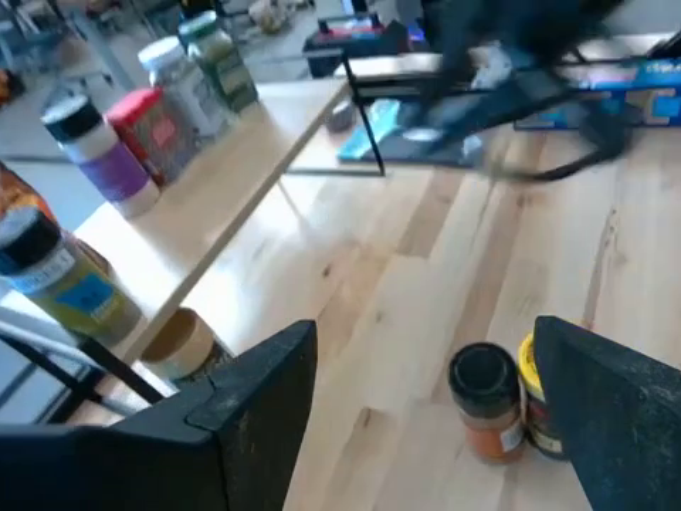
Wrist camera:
1. For someone standing across from the camera and looking straight back at it, is the jar located at (214,56) to the right or left of the dark lid located at (70,118)?
Left
2. If someone who confuses left with right were asked to point at the object on the left here, which would they point at, the jar located at (214,56) or the black lid located at (483,376)?
The black lid
3. If a text caption were centered exactly between the dark lid located at (70,118) and the black lid located at (483,376), on which side of the caption would the dark lid located at (70,118) be: left or right?
Left
4. Which of the black lid located at (483,376) or the jar located at (214,56) could the wrist camera touch with a shorter straight move?
The black lid
